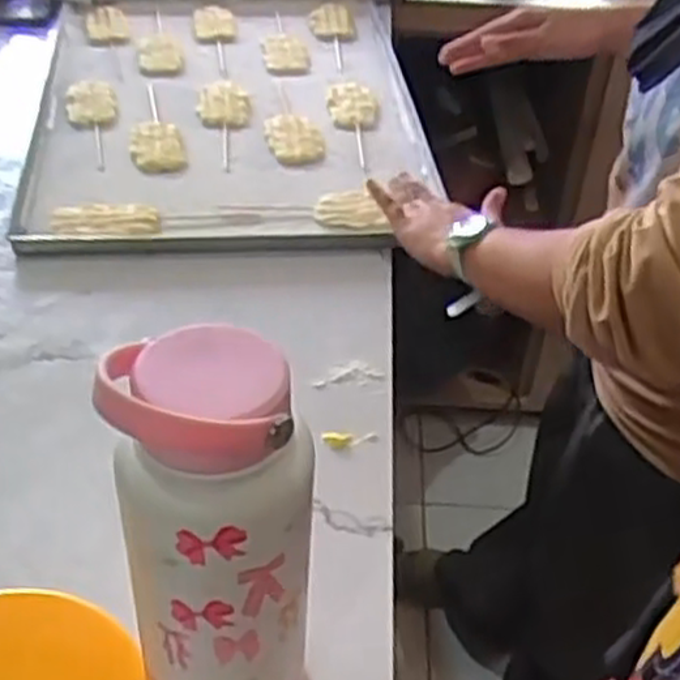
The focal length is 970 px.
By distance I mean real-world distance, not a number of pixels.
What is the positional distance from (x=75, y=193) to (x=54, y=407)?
1.058 feet

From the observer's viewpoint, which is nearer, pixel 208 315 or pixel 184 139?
pixel 208 315

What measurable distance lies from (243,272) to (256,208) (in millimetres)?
114

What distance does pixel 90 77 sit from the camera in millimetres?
1142

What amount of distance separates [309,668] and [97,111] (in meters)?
0.735

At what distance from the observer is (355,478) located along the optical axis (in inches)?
26.70

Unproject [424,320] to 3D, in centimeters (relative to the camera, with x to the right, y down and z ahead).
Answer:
(17.2, -3.7, 199.3)

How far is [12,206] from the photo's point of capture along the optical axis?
91.2cm

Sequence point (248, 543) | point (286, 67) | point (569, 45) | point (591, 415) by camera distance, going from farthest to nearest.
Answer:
point (286, 67) > point (569, 45) > point (591, 415) > point (248, 543)

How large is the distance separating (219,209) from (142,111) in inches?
9.56

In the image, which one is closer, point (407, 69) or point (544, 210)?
point (407, 69)

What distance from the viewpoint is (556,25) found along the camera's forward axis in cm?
98.9

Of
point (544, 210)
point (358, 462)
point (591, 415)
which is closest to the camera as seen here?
point (358, 462)

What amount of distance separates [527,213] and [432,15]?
0.472m

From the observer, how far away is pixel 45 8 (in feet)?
4.268

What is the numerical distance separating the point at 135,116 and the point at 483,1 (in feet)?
2.115

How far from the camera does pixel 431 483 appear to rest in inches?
72.45

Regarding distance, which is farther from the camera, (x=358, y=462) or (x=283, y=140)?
(x=283, y=140)

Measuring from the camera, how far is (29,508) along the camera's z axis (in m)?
0.632

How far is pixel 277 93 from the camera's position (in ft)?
3.830

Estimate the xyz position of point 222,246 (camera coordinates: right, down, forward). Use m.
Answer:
(-0.107, -0.084, 0.890)

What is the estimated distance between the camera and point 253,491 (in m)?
0.400

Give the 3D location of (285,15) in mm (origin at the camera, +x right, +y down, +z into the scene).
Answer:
(-74, -426, 1325)
